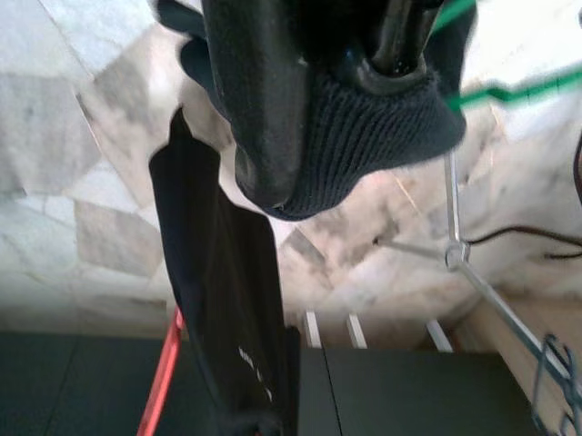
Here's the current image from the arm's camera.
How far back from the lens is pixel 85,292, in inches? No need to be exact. Approx. 47 inches.
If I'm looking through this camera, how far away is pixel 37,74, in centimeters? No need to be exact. Approx. 76 centimeters.
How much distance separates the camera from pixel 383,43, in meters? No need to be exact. Approx. 0.07 meters.
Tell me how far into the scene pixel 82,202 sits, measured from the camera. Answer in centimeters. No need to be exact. Approx. 97 centimeters.
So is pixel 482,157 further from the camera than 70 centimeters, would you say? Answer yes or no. Yes.
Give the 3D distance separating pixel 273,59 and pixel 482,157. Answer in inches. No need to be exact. Approx. 45 inches.
